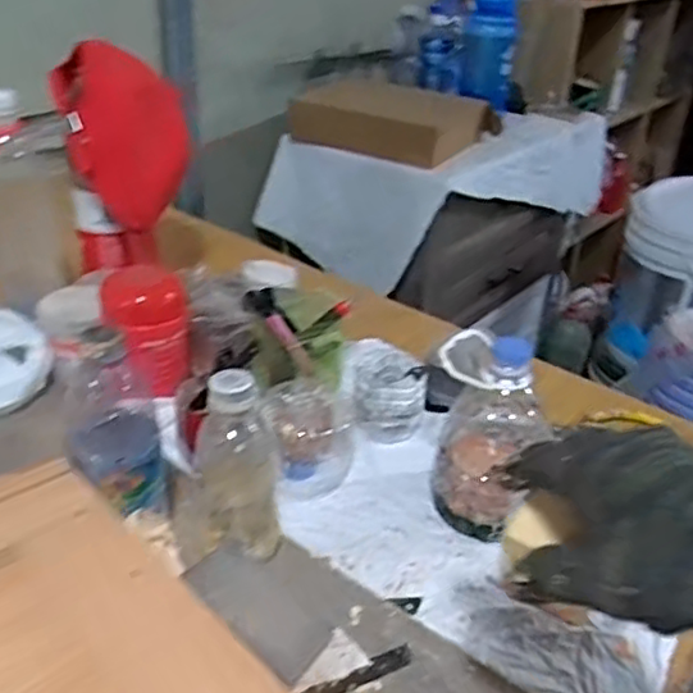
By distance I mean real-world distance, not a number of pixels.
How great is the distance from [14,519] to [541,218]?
153.8 cm

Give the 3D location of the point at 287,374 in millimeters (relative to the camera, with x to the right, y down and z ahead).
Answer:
(-62, 30, 810)

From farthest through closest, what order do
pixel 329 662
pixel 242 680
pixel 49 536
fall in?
1. pixel 329 662
2. pixel 49 536
3. pixel 242 680

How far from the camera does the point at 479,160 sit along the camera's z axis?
1.52 m

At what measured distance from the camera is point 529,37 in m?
1.87

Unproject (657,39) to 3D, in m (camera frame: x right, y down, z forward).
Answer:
(0.884, -0.872, 2.221)

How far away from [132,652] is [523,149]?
1442 millimetres

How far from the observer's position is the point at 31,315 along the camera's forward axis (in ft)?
2.64

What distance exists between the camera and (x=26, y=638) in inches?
13.66

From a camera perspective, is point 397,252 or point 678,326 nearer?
point 397,252

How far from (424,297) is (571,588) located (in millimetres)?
1165

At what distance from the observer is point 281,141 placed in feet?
5.14

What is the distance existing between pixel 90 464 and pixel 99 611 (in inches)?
7.86

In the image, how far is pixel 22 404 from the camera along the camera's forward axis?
75.4 centimetres

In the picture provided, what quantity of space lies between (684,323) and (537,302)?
0.42 m

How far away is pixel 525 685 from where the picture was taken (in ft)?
1.79

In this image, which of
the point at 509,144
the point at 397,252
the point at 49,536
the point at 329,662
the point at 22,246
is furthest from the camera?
the point at 509,144

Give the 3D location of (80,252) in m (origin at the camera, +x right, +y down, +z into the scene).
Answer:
(-0.308, -0.108, 0.895)

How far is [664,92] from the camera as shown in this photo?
96.36 inches

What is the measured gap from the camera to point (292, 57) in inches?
65.74

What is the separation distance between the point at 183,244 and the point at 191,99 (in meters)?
0.47

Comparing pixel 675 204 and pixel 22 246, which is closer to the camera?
pixel 22 246
